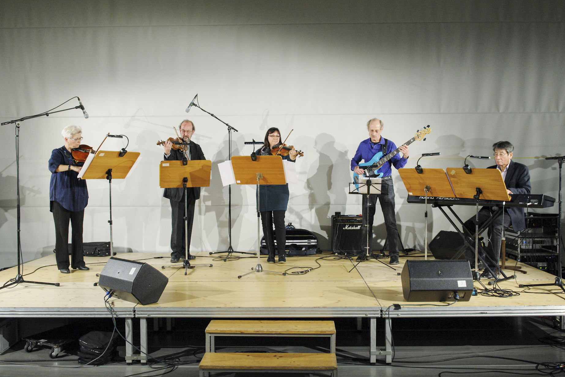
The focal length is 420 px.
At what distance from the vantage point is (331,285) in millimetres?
3952

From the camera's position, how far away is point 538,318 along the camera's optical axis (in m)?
4.23

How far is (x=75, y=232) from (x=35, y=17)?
3.56 meters

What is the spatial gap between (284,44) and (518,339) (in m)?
4.62

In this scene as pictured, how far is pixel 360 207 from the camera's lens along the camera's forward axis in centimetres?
611

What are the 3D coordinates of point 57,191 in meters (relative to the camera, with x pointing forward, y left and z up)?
(4.43, 2.34, -0.03)

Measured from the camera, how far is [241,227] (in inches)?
244

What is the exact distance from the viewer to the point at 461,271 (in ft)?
10.8

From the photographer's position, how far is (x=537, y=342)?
11.8ft

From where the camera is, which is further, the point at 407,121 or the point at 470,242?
the point at 407,121

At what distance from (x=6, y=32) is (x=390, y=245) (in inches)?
242

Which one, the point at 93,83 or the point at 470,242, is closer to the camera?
the point at 470,242

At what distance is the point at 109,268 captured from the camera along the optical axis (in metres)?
3.37

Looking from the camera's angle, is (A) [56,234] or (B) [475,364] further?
(A) [56,234]

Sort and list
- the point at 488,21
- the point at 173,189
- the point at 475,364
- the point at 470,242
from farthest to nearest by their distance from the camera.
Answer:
1. the point at 488,21
2. the point at 173,189
3. the point at 470,242
4. the point at 475,364

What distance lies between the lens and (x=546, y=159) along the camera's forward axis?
602 centimetres

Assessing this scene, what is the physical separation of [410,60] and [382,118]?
92cm

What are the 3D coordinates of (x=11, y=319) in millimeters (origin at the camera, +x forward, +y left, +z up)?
(3605, 2303, -1115)

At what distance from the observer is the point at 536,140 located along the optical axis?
6037mm

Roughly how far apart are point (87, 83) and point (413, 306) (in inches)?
212

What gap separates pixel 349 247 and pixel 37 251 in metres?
4.52

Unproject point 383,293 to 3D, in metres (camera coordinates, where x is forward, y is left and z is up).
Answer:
(3.63, -0.86, -0.90)

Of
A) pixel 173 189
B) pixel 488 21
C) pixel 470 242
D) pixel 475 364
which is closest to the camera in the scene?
pixel 475 364
